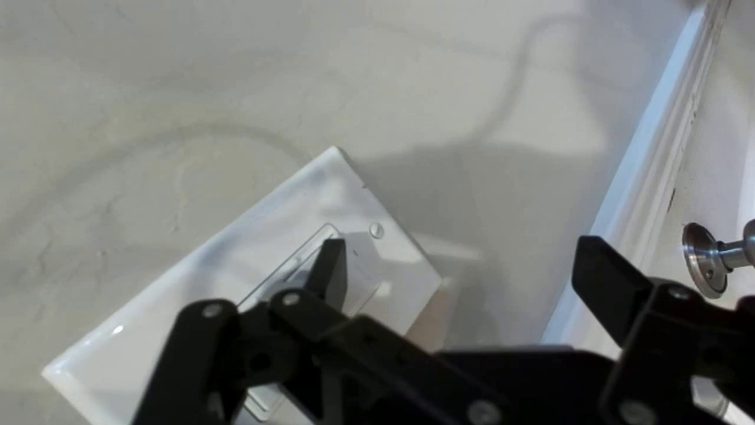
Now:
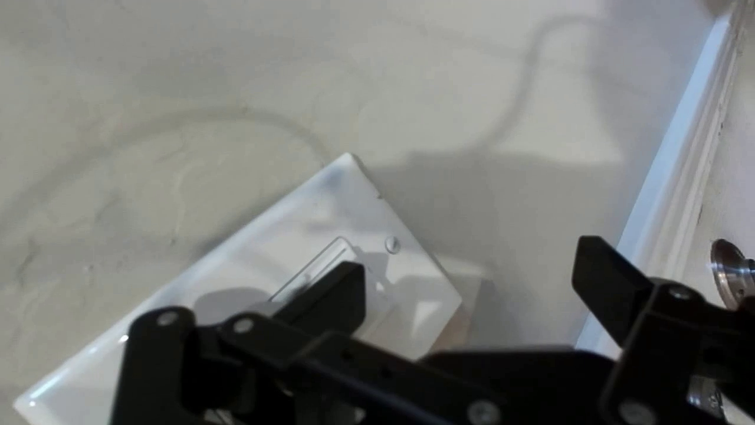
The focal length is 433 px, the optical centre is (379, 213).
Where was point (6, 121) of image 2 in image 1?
[23, 122]
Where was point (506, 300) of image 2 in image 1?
[484, 280]
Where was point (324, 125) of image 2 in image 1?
[311, 121]
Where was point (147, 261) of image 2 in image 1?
[154, 246]
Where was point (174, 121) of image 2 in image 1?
[174, 120]
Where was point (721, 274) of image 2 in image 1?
[691, 256]
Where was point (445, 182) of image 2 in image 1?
[426, 172]
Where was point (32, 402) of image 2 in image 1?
[57, 371]
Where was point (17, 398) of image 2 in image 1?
[44, 368]
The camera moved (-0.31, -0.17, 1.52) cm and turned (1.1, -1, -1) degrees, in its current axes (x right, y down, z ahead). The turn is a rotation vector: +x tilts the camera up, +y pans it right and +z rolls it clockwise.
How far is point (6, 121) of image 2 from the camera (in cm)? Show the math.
In image 1: (23, 122)
Lens distortion: small
Corrected for the turn = (23, 122) rotated by (-1.1, 1, 1) degrees = (38, 126)
Shift in x = 38 - 6 = 32 px
Pixels from centre = 38 - 379 = -341 px
Depth = (focal length * move right - pixels from centre * move ahead) / shift = (433 * (-0.31) - (-341) * 1.52) / 32 = (-134.23 - (-518.32)) / 32 = 384.09 / 32 = 12.0 cm
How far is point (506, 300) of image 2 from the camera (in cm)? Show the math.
In image 1: (484, 280)
Lens distortion: small
Corrected for the turn = (484, 280) rotated by (-1.1, 1, 1) degrees = (491, 291)
Shift in x = 491 - 506 = -15 px
Pixels from centre = 491 - 379 = 112 px
Depth = (focal length * move right - pixels from centre * move ahead) / shift = (433 * (-0.31) - 112 * 1.52) / (-15) = (-134.23 - 170.24) / (-15) = -304.47 / (-15) = 20.3 cm
